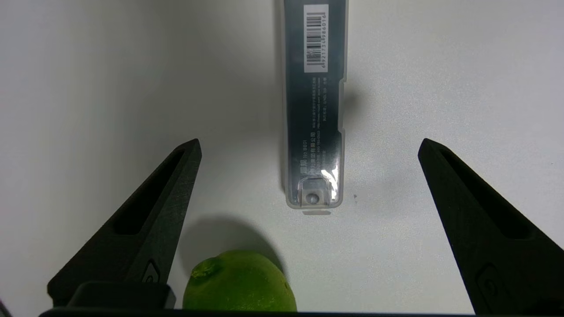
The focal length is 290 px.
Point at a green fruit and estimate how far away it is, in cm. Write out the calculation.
Pixel: (238, 282)
Endpoints: (189, 279), (286, 281)
Apparent size = √((286 − 189)² + (281 − 279)²) = 97 px
Actual size ≈ 5.5 cm
Distance = focal length × actual size ÷ apparent size = 290 × 5.5 ÷ 97 = 16.4 cm
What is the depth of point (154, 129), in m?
0.187
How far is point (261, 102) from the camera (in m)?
0.184
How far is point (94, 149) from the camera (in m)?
0.190
